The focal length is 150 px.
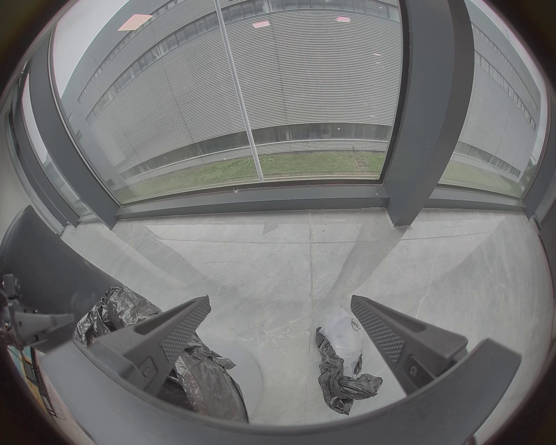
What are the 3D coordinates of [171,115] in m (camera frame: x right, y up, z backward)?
(-0.318, 0.328, -0.336)

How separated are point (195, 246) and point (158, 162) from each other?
36.7 centimetres

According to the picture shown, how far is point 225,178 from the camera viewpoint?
1.648 ft

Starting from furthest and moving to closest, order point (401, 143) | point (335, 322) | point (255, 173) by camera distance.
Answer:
point (255, 173) → point (401, 143) → point (335, 322)

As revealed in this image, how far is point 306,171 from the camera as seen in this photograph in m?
0.449

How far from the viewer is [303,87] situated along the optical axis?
274mm

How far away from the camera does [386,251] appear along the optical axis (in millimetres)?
335

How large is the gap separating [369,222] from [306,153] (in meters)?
0.268

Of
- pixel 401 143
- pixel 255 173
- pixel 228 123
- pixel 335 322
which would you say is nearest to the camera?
pixel 335 322

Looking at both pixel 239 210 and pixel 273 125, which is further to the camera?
pixel 239 210

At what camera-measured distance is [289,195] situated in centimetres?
44.9

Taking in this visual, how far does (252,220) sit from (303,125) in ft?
1.010

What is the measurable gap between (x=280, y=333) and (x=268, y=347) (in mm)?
40

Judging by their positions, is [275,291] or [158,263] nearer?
[275,291]

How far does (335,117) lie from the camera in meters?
0.315

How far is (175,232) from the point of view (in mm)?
499

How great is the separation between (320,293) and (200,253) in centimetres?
35.2

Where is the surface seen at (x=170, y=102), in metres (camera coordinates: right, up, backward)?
(-0.307, 0.351, -0.306)

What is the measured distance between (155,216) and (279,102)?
0.685 m

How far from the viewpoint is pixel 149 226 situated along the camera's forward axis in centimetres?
55.6

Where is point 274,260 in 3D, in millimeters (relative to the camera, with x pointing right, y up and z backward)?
(-6, -93, -379)

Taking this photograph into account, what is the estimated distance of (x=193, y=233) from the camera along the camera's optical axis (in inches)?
18.80

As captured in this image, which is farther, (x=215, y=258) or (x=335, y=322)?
(x=215, y=258)
